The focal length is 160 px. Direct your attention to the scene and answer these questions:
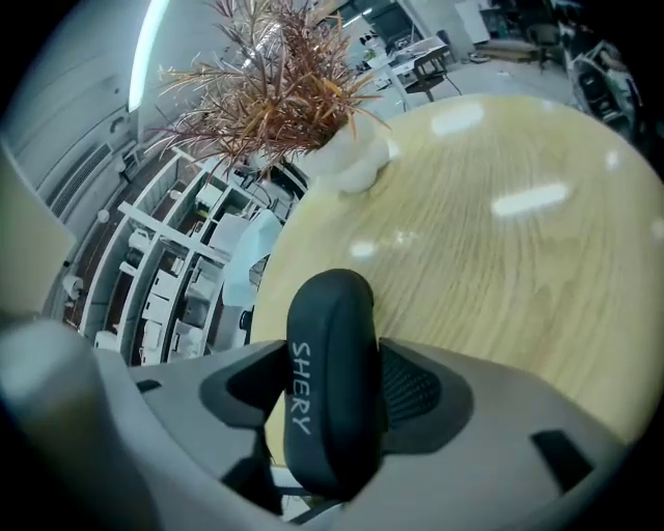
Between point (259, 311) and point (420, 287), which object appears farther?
point (259, 311)

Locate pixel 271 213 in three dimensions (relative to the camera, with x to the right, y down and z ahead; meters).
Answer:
(-0.363, -0.293, 0.889)

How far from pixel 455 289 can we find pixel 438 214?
0.220 ft

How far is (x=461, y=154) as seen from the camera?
11.6cm

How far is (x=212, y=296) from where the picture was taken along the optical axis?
1439mm

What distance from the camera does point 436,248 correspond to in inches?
4.32

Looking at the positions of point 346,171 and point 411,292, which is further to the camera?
point 346,171

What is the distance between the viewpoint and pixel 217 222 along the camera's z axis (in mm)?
1572

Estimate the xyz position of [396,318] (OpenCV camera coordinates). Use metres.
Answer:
(0.050, 0.044, 0.111)

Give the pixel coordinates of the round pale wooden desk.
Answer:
(518,258)

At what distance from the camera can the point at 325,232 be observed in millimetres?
222

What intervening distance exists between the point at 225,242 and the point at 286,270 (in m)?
1.701

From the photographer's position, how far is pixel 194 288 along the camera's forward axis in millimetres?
1280

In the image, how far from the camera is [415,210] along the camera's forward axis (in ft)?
0.443

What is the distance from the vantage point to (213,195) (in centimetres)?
161.6

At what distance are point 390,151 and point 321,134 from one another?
118mm

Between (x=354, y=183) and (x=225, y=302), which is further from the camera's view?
(x=225, y=302)

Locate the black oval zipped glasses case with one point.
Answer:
(330, 385)

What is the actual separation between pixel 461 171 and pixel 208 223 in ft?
6.972
